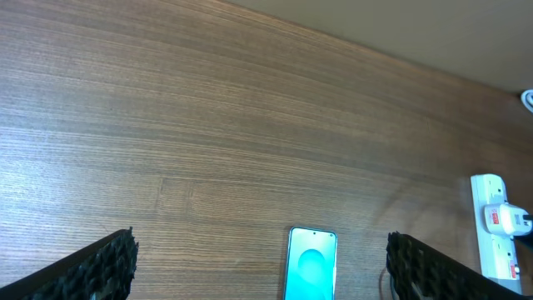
Projected onto the approach axis, the distance from the fingertips to the phone at (311, 253) comes to 0.19 m.
To reach the phone at (311, 253), the hand has to go right.
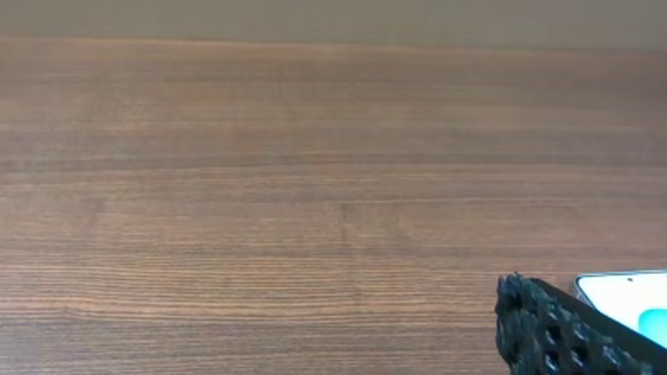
Projected onto the approach axis, the distance from the fingertips to the phone at (649, 299) comes to 0.16 m.
To reach the phone at (649, 299), the hand has to go right.
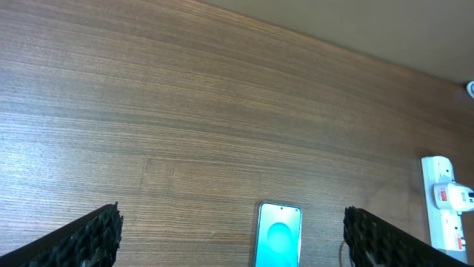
Projected onto the approach axis, the distance from the fingertips to the phone at (278, 225) comes to 0.19 m.
To reach the phone at (278, 225), the hand has to go right.
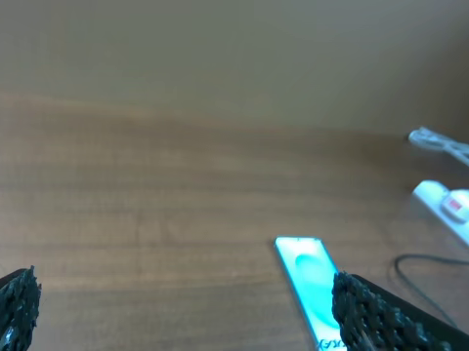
Projected onto the approach axis, the distance from the fingertips to the phone at (310, 266) comes to 0.22 m.
To reach the phone at (310, 266), the hand has to go right.
